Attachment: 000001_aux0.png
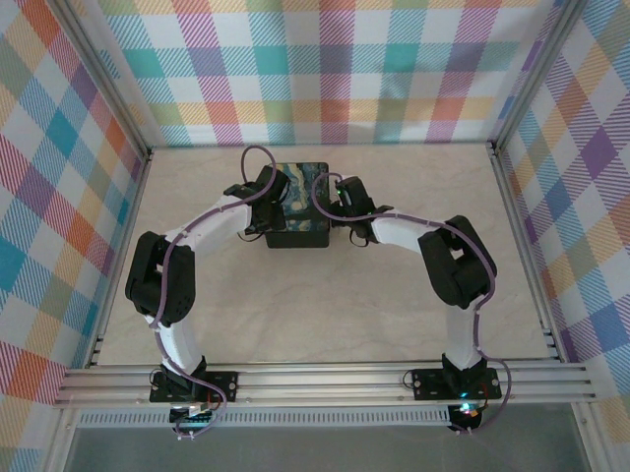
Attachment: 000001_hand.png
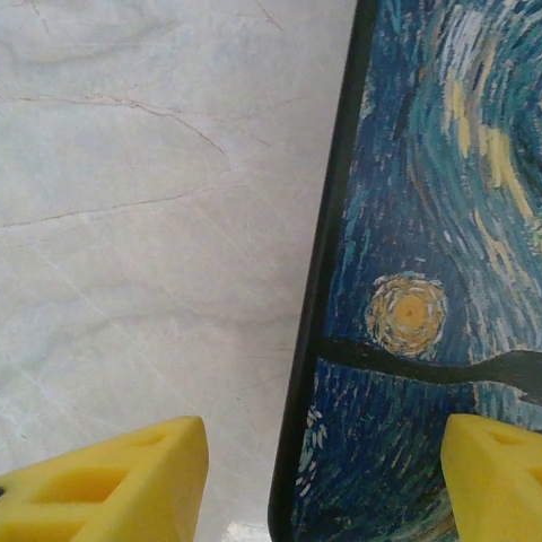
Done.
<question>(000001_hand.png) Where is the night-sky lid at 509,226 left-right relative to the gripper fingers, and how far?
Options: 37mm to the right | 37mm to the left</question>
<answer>37mm to the right</answer>
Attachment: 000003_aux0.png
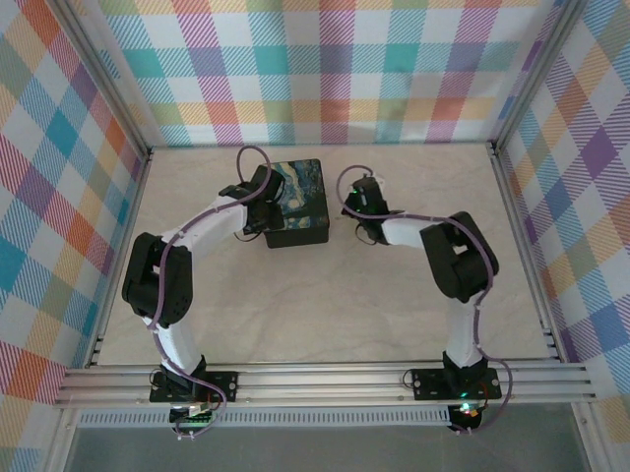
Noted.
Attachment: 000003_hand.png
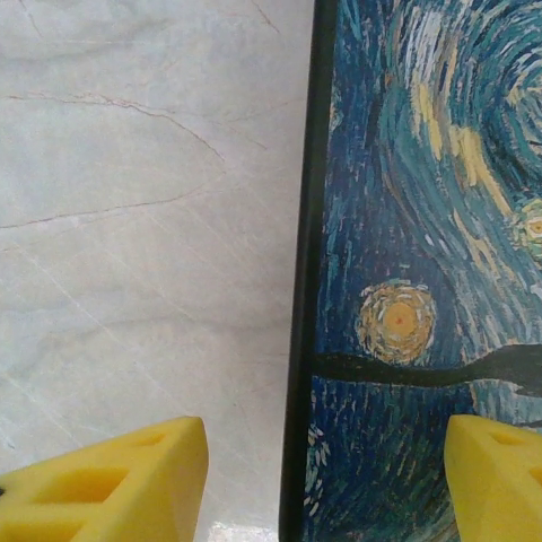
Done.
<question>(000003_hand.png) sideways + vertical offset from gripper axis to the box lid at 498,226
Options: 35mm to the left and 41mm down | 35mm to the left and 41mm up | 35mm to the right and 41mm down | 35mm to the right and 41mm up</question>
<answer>35mm to the right and 41mm up</answer>
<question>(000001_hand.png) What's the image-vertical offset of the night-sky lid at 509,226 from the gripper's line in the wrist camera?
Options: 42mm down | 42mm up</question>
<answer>42mm up</answer>
